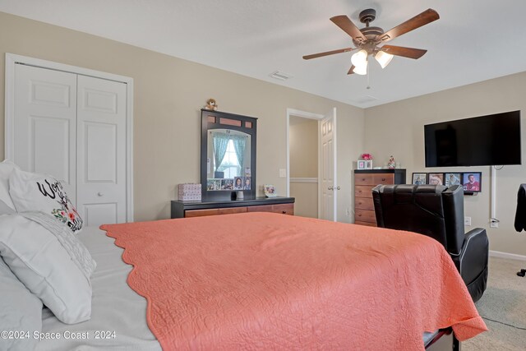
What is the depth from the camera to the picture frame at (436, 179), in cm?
453.9
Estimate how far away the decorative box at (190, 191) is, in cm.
324.4
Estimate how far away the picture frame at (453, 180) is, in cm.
436.7
